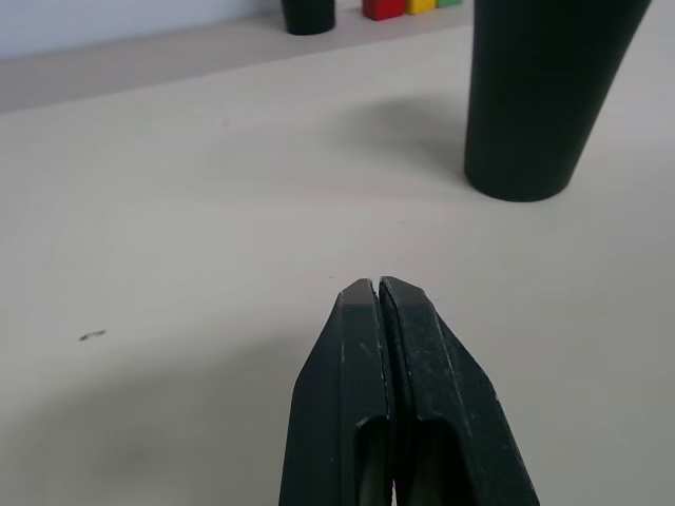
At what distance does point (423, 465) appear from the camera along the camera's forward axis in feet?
0.202

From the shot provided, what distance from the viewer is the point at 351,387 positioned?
0.204ft

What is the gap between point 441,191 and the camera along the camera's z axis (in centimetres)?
23.4

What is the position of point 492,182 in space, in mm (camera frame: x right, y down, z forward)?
(82, -39, 224)

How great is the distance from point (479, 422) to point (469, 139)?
0.196 meters

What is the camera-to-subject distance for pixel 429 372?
0.209 ft

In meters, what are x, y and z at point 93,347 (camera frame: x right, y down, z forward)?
(-0.099, 0.037, 0.167)

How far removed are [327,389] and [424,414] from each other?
0.015 metres

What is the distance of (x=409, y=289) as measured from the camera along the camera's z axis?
0.083 meters

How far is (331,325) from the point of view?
0.254 feet

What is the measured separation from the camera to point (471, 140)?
0.225 m

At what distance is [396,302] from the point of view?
0.078 metres

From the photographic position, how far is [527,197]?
220 mm

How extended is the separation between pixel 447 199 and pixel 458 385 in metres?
0.177

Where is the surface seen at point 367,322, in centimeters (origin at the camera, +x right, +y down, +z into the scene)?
(0.5, 1.2, 7.4)

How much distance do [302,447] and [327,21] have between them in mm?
507
